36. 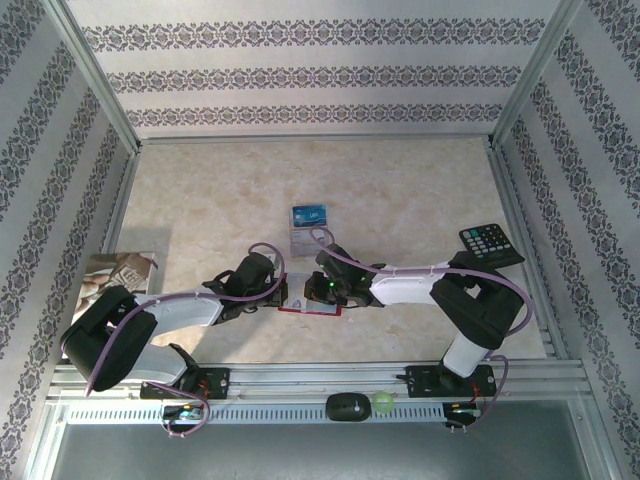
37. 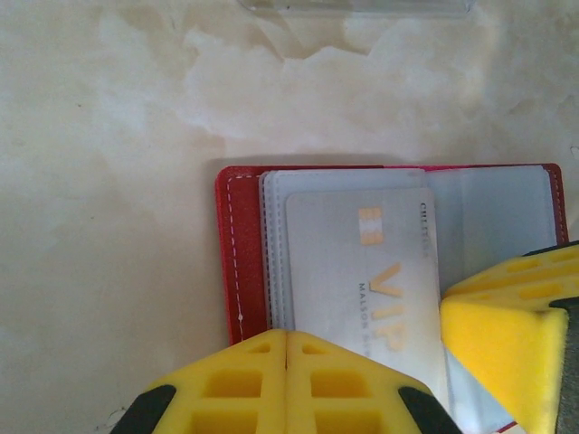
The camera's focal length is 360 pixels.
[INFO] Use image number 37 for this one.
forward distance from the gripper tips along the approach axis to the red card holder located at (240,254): 13 millimeters.
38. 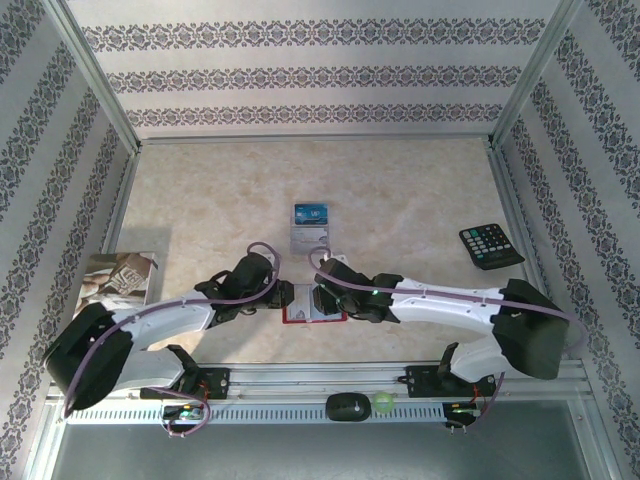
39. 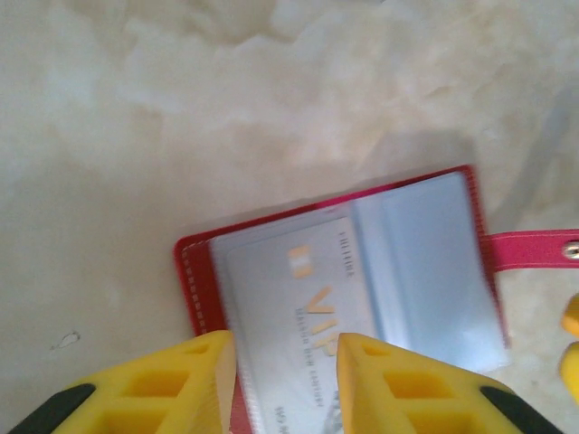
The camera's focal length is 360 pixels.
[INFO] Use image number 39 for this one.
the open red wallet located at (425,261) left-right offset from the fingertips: Right 63 millimeters.
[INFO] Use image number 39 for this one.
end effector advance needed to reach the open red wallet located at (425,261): 68 millimeters.
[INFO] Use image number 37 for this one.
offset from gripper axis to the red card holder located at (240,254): Left 13 millimeters, up 21 millimeters.
